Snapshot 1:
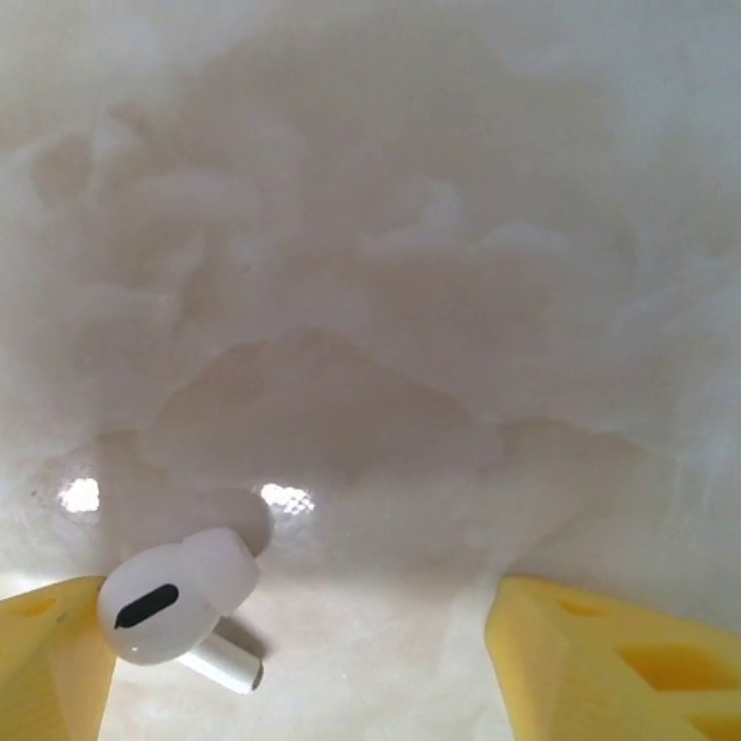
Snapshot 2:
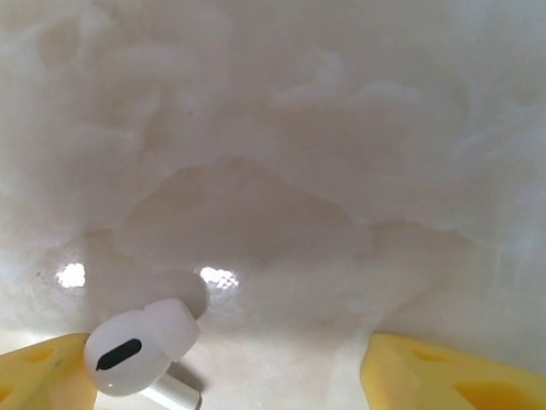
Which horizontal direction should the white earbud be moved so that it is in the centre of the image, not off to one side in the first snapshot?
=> right
